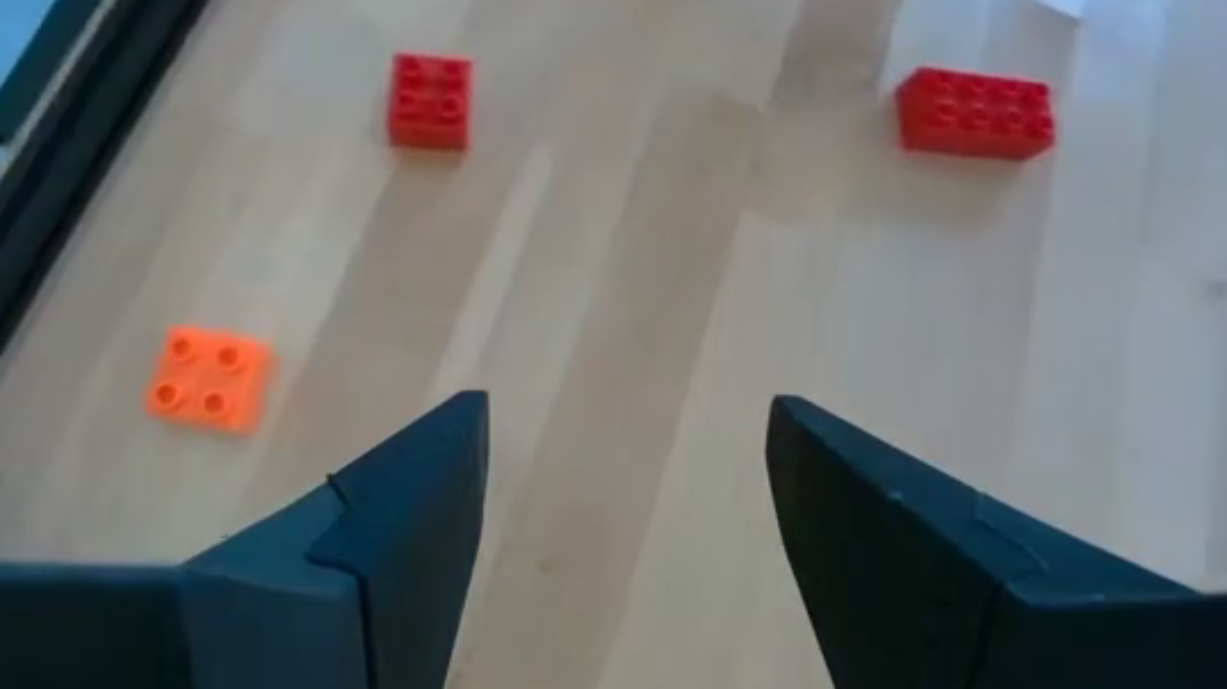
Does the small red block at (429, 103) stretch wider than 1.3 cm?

yep

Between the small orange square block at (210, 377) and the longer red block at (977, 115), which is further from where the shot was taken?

the longer red block

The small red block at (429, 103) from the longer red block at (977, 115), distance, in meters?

0.243 m

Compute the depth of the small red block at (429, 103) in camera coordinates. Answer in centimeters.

29.5 cm

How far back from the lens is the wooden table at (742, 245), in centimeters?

31.9 cm

